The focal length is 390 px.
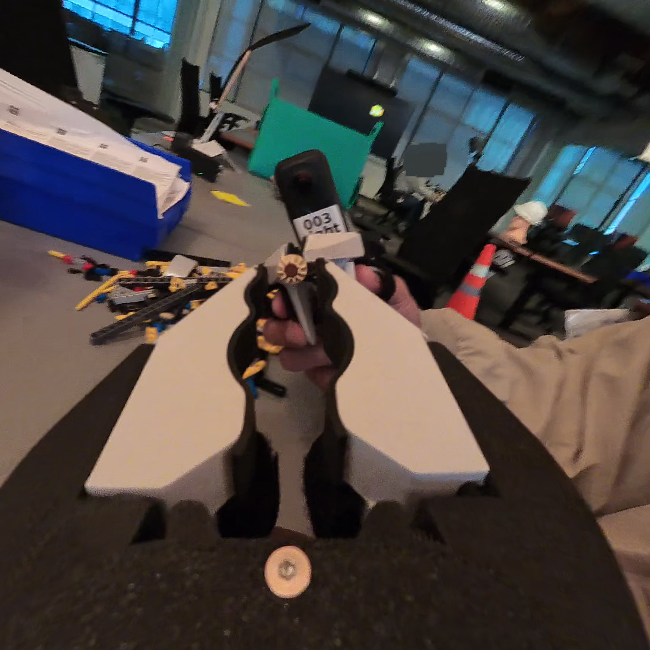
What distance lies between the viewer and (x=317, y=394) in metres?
0.38

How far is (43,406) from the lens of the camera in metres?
0.24

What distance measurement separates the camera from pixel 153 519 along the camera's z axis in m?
0.06

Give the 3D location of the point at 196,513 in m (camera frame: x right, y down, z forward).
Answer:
(-0.020, 0.029, 0.060)

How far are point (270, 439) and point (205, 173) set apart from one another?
878 millimetres

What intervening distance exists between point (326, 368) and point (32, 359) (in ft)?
0.70

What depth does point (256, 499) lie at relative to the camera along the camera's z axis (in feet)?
0.83

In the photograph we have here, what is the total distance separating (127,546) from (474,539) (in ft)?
0.17

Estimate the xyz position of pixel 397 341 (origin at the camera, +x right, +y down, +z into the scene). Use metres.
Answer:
(0.017, 0.004, 0.097)

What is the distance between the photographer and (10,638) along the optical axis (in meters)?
0.04

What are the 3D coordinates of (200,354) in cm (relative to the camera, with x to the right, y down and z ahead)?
(-3.0, 0.6, 9.0)

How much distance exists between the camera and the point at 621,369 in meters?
0.37

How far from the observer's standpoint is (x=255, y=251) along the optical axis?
654 millimetres

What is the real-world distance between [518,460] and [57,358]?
0.31 metres

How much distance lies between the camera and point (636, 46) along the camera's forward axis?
14.043ft

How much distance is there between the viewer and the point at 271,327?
0.836 feet
